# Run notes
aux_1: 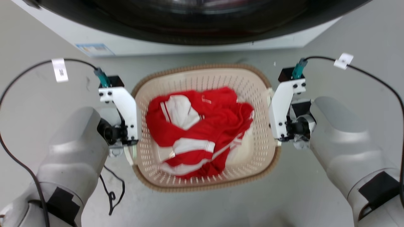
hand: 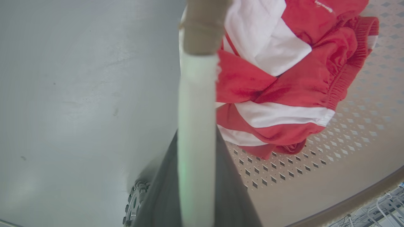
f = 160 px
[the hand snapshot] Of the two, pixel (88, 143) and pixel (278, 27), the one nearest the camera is pixel (278, 27).
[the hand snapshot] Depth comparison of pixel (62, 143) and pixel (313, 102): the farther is pixel (62, 143).
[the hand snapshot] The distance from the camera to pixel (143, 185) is 41 cm.
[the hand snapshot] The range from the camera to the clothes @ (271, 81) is 20 cm.
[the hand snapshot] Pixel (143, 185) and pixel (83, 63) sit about 33 cm from each other.
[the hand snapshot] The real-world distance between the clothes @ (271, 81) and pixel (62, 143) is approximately 43 cm.
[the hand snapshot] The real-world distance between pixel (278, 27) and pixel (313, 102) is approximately 11 cm.
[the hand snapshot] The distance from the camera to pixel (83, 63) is 26 cm.
